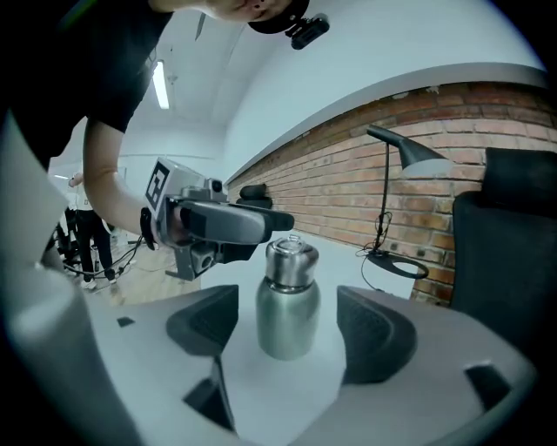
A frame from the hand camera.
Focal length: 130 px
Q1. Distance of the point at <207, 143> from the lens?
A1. Roughly 299.5 cm

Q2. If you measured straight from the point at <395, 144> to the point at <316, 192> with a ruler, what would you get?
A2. Roughly 50.8 cm

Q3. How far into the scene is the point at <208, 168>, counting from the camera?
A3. Roughly 309.7 cm

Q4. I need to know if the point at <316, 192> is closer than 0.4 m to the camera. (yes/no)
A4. No

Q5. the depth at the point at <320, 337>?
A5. Roughly 16.1 cm

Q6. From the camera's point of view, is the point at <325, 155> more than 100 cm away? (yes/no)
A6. No

